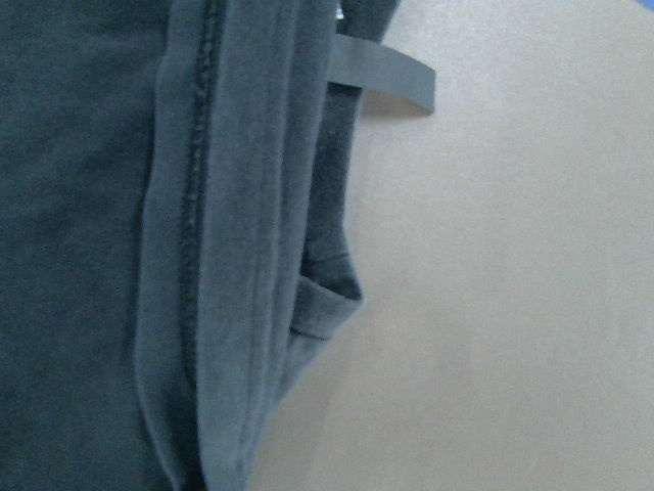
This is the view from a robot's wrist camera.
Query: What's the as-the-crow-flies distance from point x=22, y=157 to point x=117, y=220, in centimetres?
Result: 3.1
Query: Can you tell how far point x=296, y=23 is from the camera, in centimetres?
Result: 14.3
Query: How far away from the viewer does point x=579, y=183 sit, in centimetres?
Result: 19.3
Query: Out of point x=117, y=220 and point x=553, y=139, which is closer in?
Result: point x=117, y=220
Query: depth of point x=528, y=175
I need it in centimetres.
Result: 18.7
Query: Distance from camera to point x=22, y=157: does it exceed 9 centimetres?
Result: yes
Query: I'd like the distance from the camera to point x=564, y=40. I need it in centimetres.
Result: 19.3
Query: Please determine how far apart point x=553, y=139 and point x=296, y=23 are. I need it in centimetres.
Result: 11.3
